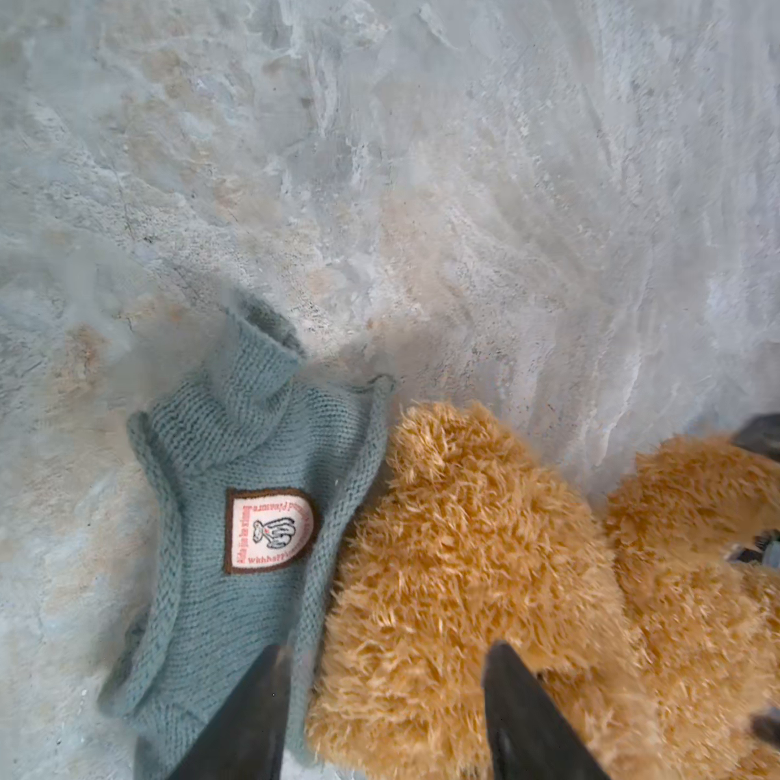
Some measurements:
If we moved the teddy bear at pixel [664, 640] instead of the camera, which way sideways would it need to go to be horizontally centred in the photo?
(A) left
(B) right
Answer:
A
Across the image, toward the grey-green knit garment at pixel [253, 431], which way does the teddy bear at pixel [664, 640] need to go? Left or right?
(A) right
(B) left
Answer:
B
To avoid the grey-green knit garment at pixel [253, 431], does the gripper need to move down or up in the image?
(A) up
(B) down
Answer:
B
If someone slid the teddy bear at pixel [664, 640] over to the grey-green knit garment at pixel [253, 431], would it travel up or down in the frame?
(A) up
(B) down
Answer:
A
